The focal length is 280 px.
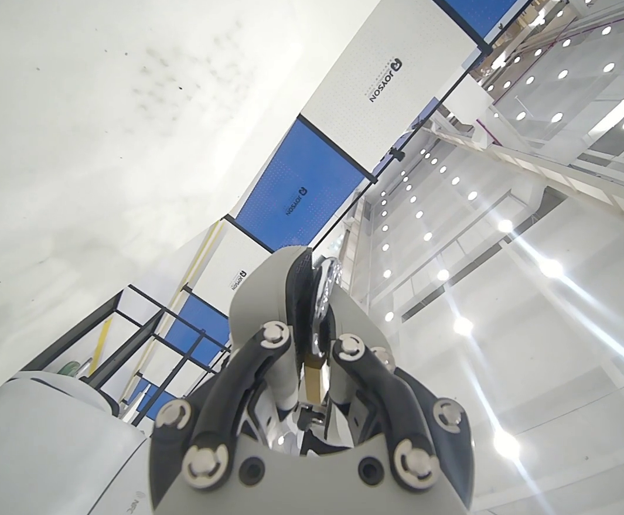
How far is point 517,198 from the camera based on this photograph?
9.092 meters

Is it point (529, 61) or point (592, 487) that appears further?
point (529, 61)

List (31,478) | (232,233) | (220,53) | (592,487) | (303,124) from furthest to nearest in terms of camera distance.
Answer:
(592,487), (232,233), (303,124), (31,478), (220,53)

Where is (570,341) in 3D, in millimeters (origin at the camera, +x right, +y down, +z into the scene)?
(6292, 2026, 6221)

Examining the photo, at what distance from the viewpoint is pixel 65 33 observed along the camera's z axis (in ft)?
0.327

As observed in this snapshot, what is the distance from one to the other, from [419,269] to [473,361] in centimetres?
376.2

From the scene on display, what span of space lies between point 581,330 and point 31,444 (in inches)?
359.33

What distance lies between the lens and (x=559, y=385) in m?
5.971

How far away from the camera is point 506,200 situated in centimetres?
934.8

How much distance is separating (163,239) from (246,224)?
132.95 inches

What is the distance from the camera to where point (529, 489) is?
5.345 m

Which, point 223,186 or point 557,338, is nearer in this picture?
point 223,186

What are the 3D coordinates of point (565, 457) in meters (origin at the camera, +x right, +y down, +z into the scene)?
(5.446, 4.271, 5.175)

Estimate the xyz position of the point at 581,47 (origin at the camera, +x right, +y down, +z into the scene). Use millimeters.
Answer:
(9671, -7614, 9233)

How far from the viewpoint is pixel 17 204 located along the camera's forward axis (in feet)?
0.438

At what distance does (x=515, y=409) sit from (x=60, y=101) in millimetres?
9080

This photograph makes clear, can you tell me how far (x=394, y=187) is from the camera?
1371.1 centimetres

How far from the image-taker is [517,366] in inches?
271.75

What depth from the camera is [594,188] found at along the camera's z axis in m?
6.267

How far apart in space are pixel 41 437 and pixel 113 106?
426 millimetres

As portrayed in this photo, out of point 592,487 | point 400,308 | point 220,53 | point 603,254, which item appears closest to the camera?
point 220,53

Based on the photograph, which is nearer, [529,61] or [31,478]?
[31,478]

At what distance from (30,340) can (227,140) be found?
26.8 centimetres
